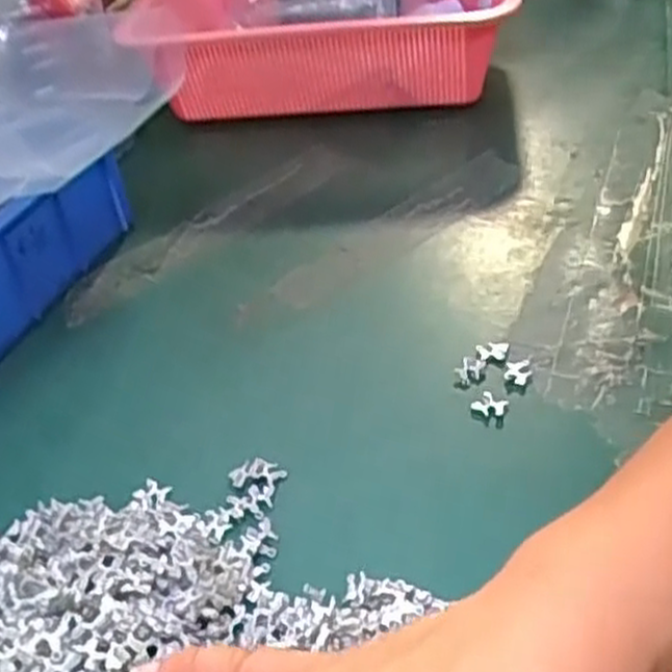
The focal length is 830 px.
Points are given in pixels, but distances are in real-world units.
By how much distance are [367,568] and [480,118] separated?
37.9 cm

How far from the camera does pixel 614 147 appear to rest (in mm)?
548

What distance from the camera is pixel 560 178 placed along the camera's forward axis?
0.53 metres

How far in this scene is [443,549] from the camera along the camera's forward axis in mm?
325

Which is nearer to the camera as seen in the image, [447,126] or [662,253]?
[662,253]

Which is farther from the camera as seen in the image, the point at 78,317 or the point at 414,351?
the point at 78,317

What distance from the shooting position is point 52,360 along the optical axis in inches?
17.94

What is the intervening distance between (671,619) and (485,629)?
0.05 m

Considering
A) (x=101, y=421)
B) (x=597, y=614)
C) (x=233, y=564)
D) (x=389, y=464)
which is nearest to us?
(x=597, y=614)

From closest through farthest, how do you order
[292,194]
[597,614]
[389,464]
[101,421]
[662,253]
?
[597,614]
[389,464]
[101,421]
[662,253]
[292,194]

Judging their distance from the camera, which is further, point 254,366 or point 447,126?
point 447,126

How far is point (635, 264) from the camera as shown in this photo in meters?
0.45

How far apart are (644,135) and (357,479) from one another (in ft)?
1.16

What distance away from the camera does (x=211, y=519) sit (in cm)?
35.4

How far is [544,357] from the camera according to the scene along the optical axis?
407 millimetres

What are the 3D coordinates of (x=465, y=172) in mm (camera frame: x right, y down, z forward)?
(87, -110, 551)

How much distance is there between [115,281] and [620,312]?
0.29m

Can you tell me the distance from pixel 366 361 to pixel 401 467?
0.246ft

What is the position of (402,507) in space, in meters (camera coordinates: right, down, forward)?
(0.027, 0.071, 0.344)

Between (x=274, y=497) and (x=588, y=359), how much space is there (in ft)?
0.55

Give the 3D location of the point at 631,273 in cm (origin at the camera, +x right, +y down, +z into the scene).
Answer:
(16.2, -3.5, 44.8)

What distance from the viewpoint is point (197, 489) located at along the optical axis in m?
0.37

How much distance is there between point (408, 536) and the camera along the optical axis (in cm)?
33.2
